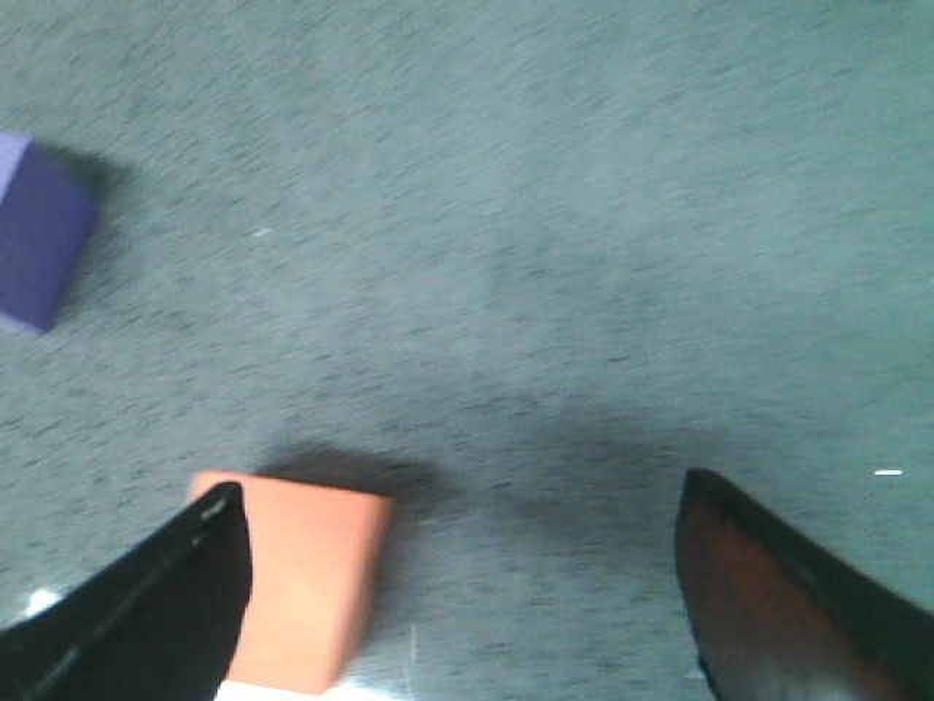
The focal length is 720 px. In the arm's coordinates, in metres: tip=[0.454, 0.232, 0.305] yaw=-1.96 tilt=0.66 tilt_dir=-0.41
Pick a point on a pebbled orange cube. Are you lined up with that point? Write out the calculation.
Pebbled orange cube: pixel (315, 536)
Spot straight below the gripper: (472, 549)
Error right in the picture ≈ -0.050 m
Error up in the picture ≈ 0.004 m
Picture right, in the arm's axes = (cos(yaw), sin(yaw)) = (cos(-1.96), sin(-1.96)) = (-0.379, -0.925)
Picture up, in the arm's axes = (-sin(yaw), cos(yaw)) = (0.925, -0.379)
Move = error right × picture right + error up × picture up = -0.050 × (-0.379, -0.925) + 0.004 × (0.925, -0.379) = (0.023, 0.045) m
New position = tip + move = (0.454, 0.232) + (0.023, 0.045) = (0.477, 0.277) m
Distance to move = √(0.023² + 0.045²) = 0.051 m
Lined up (within 0.02 m)? 0.051 ≥ 0.02, so no
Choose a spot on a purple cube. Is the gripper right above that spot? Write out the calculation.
Purple cube: pixel (47, 212)
Spot straight below the gripper: (472, 549)
Error right in the picture ≈ -0.161 m
Error up in the picture ≈ 0.126 m
Picture right, in the arm's axes = (cos(yaw), sin(yaw)) = (cos(-1.96), sin(-1.96)) = (-0.379, -0.925)
Picture up, in the arm's axes = (-sin(yaw), cos(yaw)) = (0.925, -0.379)
Move = error right × picture right + error up × picture up = -0.161 × (-0.379, -0.925) + 0.126 × (0.925, -0.379) = (0.178, 0.101) m
New position = tip + move = (0.454, 0.232) + (0.178, 0.101) = (0.632, 0.333) m
Distance to move = √(0.178² + 0.101²) = 0.205 m
Lined up (within 0.02 m)? 0.205 ≥ 0.02, so no
